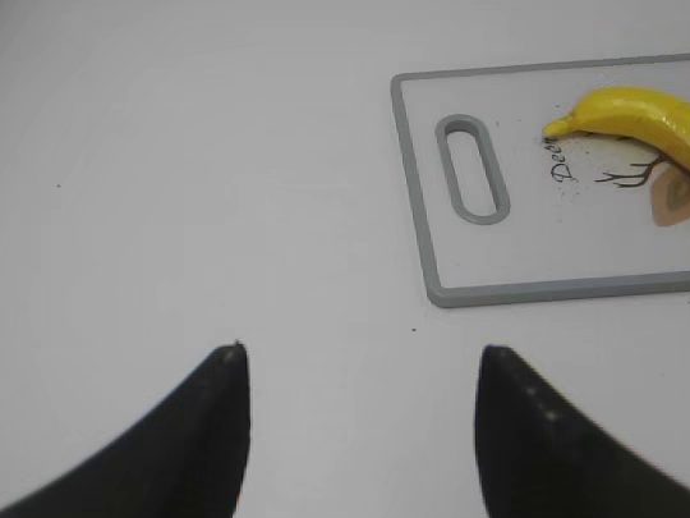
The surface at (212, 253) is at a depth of 423 millimetres.
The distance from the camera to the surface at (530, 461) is 92 millimetres.
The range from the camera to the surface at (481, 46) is 549 millimetres.
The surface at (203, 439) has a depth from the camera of 90 millimetres.
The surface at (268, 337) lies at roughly 384 millimetres from the camera.
